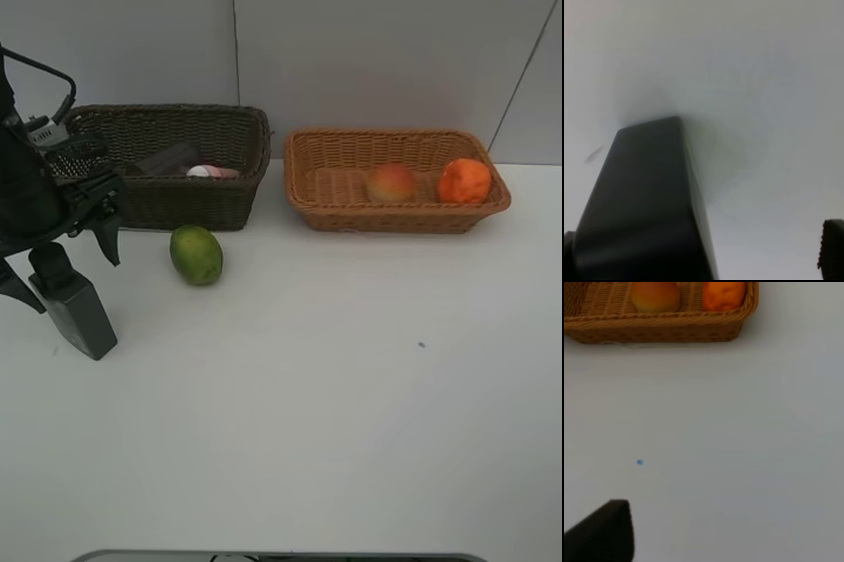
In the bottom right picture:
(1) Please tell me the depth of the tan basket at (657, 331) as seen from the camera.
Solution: Approximately 458 mm
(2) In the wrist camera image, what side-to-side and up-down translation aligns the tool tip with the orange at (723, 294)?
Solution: Left: 37 mm, up: 55 mm
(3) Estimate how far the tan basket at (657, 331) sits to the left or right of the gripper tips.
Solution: Left: 123 mm
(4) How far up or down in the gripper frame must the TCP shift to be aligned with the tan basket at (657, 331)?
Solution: Up: 10 mm
